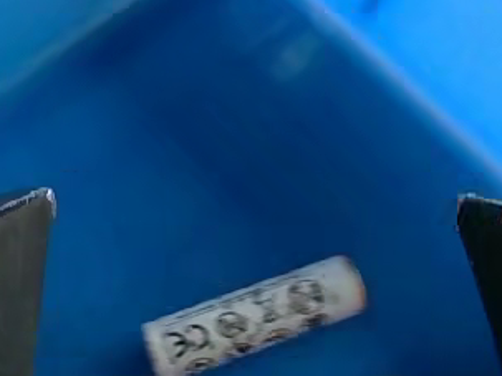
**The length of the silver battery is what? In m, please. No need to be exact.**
0.06 meters

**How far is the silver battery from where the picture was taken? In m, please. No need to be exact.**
0.17 meters

